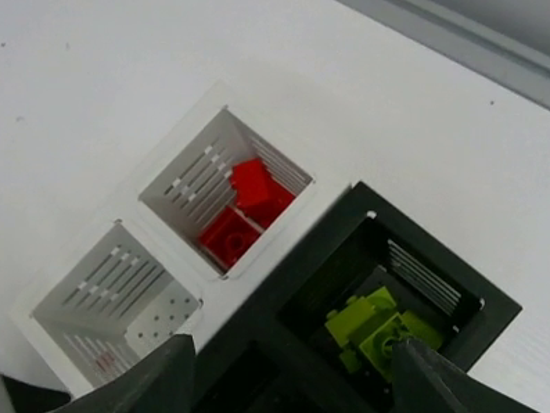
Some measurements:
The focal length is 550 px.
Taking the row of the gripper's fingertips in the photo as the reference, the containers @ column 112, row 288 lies above it.
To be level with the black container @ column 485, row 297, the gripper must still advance 83 mm.
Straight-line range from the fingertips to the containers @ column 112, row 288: 245 mm.
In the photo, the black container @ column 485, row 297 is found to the right of the gripper.
